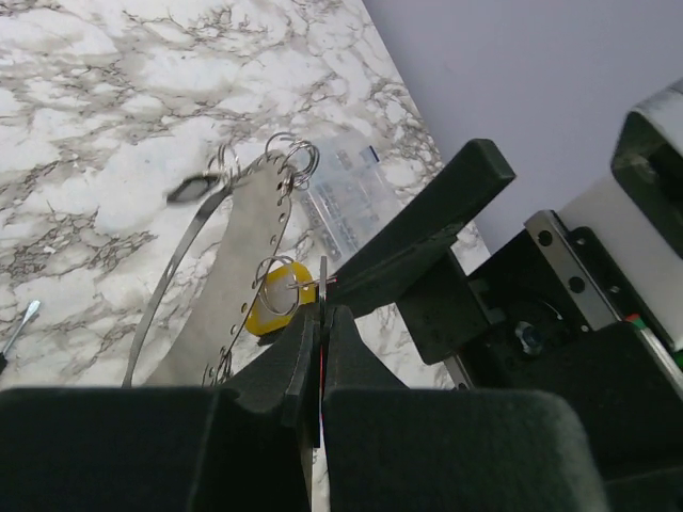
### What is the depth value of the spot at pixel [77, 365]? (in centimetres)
34.9 cm.

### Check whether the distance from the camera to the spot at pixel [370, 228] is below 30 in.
Yes.

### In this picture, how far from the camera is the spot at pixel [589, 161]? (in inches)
26.3 in.

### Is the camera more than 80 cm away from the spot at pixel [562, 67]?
No.

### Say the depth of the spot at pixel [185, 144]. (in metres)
0.468 m.

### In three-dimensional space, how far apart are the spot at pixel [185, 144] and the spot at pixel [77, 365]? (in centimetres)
25.3 cm.

